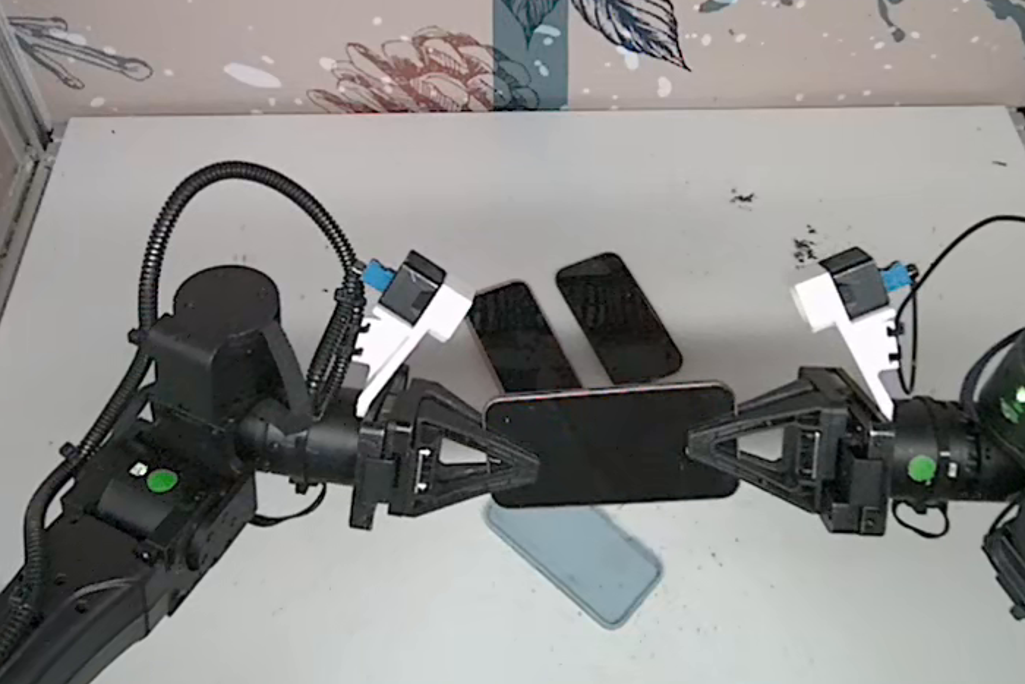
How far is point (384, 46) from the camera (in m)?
1.208
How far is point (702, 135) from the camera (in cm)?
122.9
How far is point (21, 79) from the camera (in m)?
1.218
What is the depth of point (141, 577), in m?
0.524
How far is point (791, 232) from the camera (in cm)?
113.0
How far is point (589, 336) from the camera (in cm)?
105.0
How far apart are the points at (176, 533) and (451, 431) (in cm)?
15.8
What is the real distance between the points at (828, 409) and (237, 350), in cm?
32.4
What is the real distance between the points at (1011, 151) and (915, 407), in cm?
72.9
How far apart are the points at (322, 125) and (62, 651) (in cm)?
82.9
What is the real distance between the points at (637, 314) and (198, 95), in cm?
58.3
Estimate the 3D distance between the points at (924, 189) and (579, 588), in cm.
60.5
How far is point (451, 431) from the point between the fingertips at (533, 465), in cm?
5.8
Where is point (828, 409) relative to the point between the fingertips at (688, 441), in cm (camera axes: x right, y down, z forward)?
7.1, -2.4, -2.9
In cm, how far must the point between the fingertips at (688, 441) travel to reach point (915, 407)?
12.9
